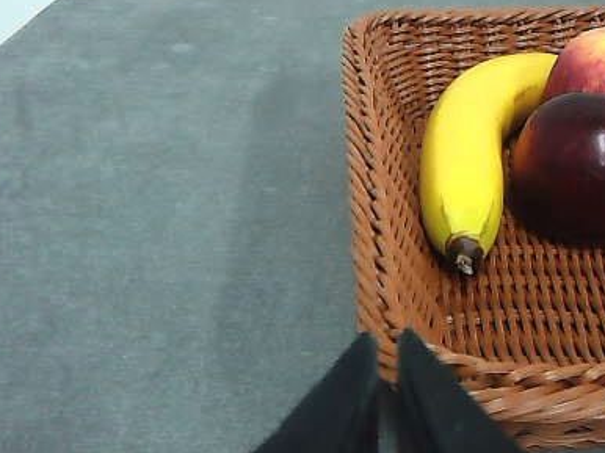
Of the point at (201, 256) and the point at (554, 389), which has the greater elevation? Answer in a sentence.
Of the point at (201, 256) and the point at (554, 389), the point at (554, 389) is higher.
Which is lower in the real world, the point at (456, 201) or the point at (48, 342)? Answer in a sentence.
Of the point at (456, 201) and the point at (48, 342), the point at (48, 342) is lower.
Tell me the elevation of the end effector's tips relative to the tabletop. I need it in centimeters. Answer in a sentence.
To bring its tips level with the tabletop, the hand must descend 11.4 centimetres.
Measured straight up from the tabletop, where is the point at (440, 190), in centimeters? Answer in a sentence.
Measured up from the tabletop, the point at (440, 190) is at 4.5 centimetres.
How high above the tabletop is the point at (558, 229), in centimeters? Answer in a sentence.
The point at (558, 229) is 2.4 centimetres above the tabletop.
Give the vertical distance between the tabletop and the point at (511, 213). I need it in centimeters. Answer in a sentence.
Relative to the tabletop, the height of the point at (511, 213) is 1.5 centimetres.
